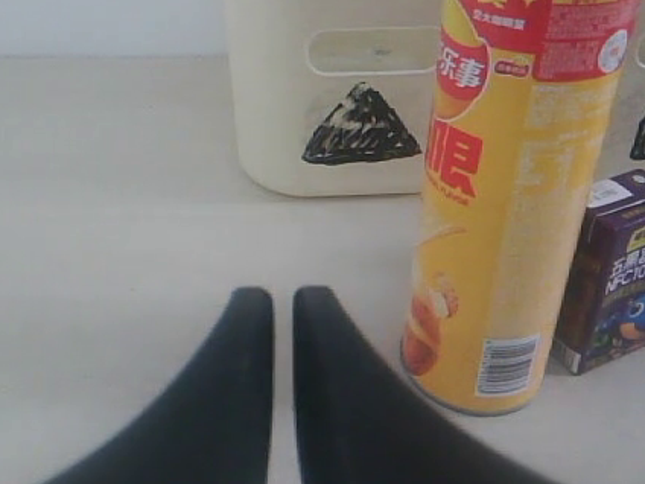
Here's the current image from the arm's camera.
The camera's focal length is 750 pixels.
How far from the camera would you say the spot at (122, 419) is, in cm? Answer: 34.0 centimetres
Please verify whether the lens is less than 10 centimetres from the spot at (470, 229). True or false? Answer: False
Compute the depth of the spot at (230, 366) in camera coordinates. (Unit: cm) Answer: 9.0 centimetres
